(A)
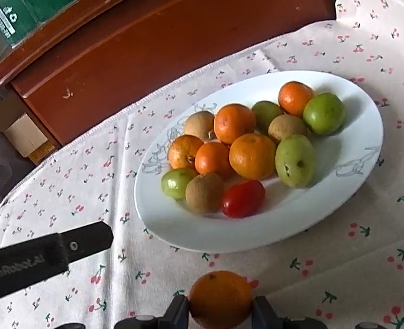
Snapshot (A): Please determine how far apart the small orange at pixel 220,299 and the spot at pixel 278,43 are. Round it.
That's roughly 36 centimeters.
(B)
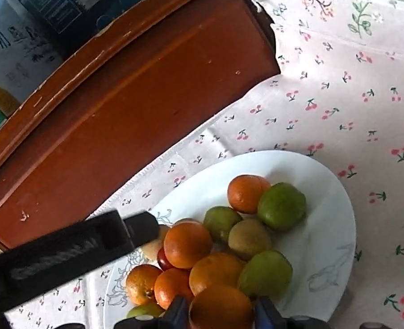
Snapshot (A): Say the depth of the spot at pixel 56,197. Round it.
About 39 centimeters from the camera.
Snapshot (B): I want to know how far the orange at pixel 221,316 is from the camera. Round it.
The orange at pixel 221,316 sits about 12 centimeters away.
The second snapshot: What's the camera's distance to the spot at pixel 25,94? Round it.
The spot at pixel 25,94 sits about 39 centimeters away.
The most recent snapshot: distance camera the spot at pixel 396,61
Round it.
I'd say 22 centimeters.
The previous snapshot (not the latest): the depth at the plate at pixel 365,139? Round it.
That's 21 centimeters.
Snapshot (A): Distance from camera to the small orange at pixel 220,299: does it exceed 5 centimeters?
Yep
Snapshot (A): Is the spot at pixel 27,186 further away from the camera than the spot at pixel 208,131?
Yep
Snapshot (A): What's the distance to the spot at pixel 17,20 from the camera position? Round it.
Estimated at 34 centimeters.
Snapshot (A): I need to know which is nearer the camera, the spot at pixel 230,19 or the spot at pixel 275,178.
Looks like the spot at pixel 275,178.
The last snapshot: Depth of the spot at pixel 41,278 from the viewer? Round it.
Its depth is about 10 centimeters.
